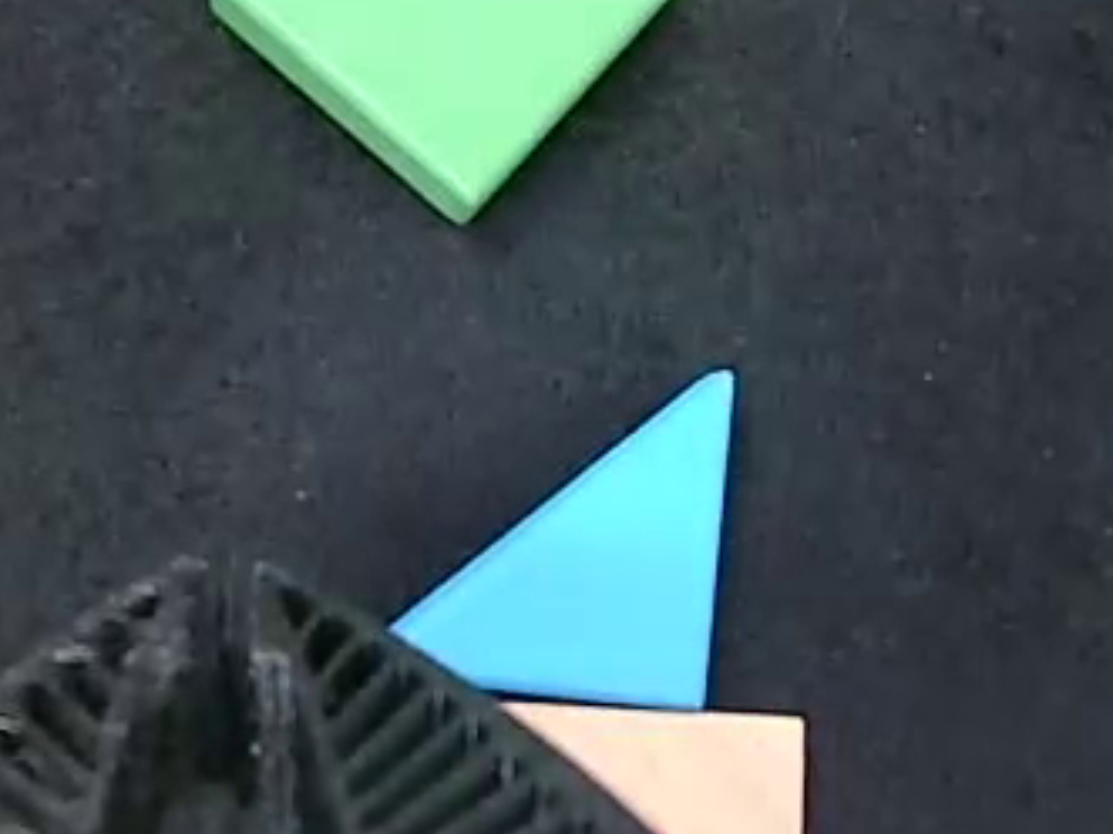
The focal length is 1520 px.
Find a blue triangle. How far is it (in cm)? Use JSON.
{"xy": [590, 603], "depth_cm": 14.9}
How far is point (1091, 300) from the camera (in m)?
0.167
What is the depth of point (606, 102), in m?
0.165
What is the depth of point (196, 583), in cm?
13.0
